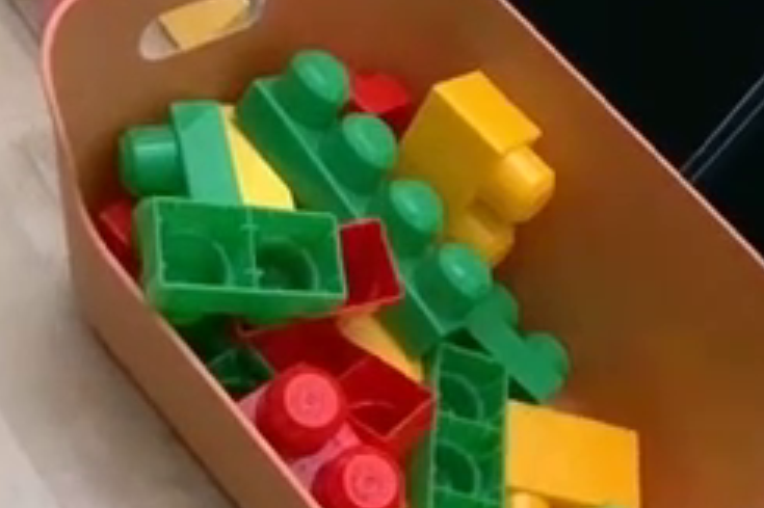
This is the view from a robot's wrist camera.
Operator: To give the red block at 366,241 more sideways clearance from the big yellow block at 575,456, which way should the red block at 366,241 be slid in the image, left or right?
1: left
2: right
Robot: 1
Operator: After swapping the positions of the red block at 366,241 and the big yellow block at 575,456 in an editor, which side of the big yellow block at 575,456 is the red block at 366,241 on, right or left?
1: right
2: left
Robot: 1
